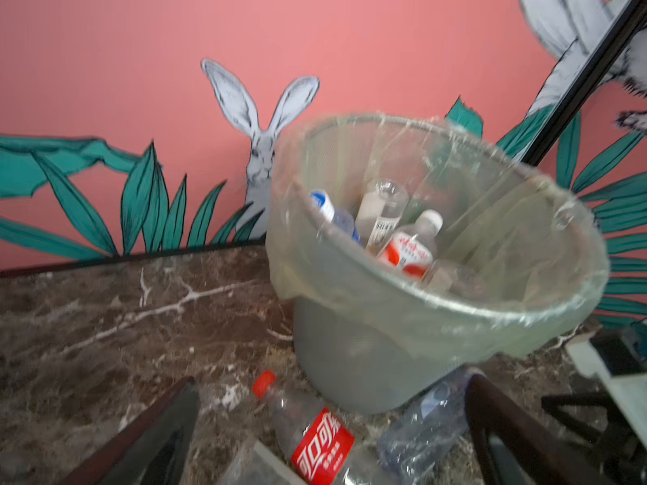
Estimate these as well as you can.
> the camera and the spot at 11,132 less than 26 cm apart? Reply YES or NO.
NO.
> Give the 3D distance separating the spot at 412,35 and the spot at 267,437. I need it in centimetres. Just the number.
57.1
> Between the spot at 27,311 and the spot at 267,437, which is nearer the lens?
spot at 267,437
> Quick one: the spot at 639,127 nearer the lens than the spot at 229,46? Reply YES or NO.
NO.
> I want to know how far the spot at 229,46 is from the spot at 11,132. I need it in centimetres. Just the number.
28.2
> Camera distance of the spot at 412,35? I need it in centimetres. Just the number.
41.5
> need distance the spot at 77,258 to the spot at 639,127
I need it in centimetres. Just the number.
105.6
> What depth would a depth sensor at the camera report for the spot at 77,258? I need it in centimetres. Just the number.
47.5
